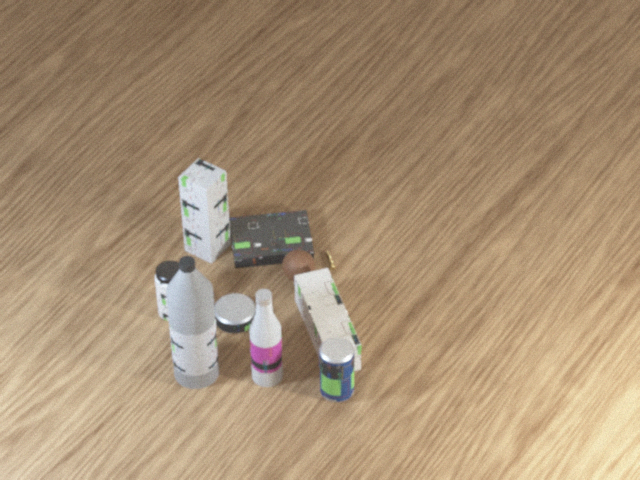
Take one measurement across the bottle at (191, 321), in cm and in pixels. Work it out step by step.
True span: about 8.5 cm
Edge pixels: (169, 324), (214, 320)
Span in pixels = sqrt((214 - 169)^2 + (324 - 320)^2) = 45 px
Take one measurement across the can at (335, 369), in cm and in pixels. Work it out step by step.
True span: about 6.3 cm
Edge pixels: (320, 369), (353, 369)
Span in pixels = 353 - 320 = 33 px
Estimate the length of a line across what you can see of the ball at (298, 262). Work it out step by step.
True span: about 6.3 cm
Edge pixels: (283, 271), (310, 256)
Span in pixels = sqrt((310 - 283)^2 + (271 - 256)^2) = 31 px
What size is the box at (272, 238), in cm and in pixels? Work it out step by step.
True span: about 16.4 cm
Edge pixels: (232, 243), (310, 235)
Span in pixels = sqrt((310 - 232)^2 + (243 - 235)^2) = 78 px
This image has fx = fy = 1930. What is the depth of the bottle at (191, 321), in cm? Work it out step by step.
Depth = focal length * true span / span in pixels = 1930 * 8.5 / 45 = 364.6 cm
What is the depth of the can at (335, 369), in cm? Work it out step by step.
Depth = focal length * true span / span in pixels = 1930 * 6.3 / 33 = 368.5 cm
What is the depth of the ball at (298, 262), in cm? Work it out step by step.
Depth = focal length * true span / span in pixels = 1930 * 6.3 / 31 = 392.2 cm
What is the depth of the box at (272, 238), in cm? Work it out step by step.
Depth = focal length * true span / span in pixels = 1930 * 16.4 / 78 = 405.8 cm
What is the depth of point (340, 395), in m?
3.706
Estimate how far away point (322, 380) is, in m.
3.697
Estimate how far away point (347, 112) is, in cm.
432.0
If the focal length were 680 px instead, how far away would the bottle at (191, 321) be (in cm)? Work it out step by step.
Depth = focal length * true span / span in pixels = 680 * 8.5 / 45 = 128.4 cm
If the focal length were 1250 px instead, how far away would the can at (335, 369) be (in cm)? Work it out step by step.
Depth = focal length * true span / span in pixels = 1250 * 6.3 / 33 = 238.6 cm
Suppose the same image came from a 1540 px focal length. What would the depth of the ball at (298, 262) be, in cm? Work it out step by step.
Depth = focal length * true span / span in pixels = 1540 * 6.3 / 31 = 313.0 cm
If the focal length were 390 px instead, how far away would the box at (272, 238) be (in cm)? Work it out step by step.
Depth = focal length * true span / span in pixels = 390 * 16.4 / 78 = 82.0 cm
